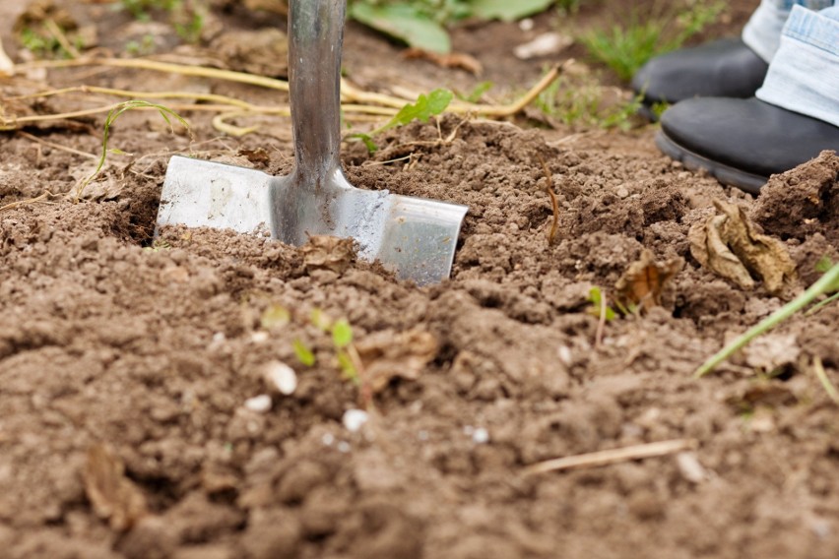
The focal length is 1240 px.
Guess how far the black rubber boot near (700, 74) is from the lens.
Its depth is about 93.0 cm.

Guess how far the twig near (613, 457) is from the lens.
Its depth is about 56.8 cm.

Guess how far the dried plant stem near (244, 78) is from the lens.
Its depth is about 92.8 cm.

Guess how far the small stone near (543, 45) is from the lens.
Its depth is about 113.2 cm.

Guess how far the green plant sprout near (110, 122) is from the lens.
Its depth is about 82.5 cm.

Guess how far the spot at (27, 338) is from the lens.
Its depth is about 62.2 cm.

